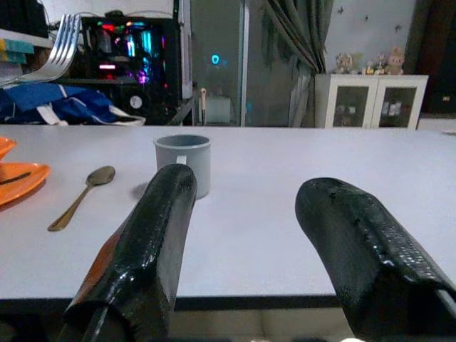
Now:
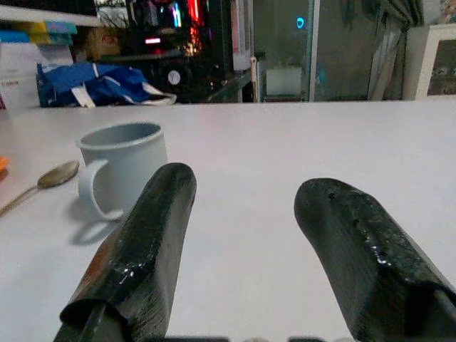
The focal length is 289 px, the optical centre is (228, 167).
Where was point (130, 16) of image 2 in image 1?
[85, 42]
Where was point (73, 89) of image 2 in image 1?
[38, 107]
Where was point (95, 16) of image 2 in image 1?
[46, 37]
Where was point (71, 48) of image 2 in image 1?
[23, 67]
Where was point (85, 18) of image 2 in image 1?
[38, 39]
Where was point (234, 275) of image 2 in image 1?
[282, 215]
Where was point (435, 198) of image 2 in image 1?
[366, 179]
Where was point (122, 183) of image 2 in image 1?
[196, 170]
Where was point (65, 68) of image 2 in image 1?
[30, 87]
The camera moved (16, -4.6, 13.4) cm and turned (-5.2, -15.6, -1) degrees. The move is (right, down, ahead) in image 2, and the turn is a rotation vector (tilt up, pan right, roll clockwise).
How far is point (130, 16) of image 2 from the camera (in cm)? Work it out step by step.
In image 1: (85, 42)
Lens distortion: small
Corrected for the turn = (85, 42) rotated by (5.2, 15.6, 1) degrees = (172, 21)
Shift in x = 172 - 130 = 42 px
Pixels from centre = 172 - 228 = -56 px
Depth = (focal length · move right - pixels from centre · move ahead) / shift = (289 · 16 - (-56) · 13.4) / 42 = (4624 - (-750.4)) / 42 = 5374.4 / 42 = 128.0 cm
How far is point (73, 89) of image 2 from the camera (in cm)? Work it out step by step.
In image 1: (38, 107)
Lens distortion: small
Corrected for the turn = (38, 107) rotated by (5.2, 15.6, 1) degrees = (134, 86)
Shift in x = 134 - 73 = 61 px
Pixels from centre = 134 - 228 = -94 px
Depth = (focal length · move right - pixels from centre · move ahead) / shift = (289 · 16 - (-94) · 13.4) / 61 = (4624 - (-1259.6)) / 61 = 5883.6 / 61 = 96.5 cm
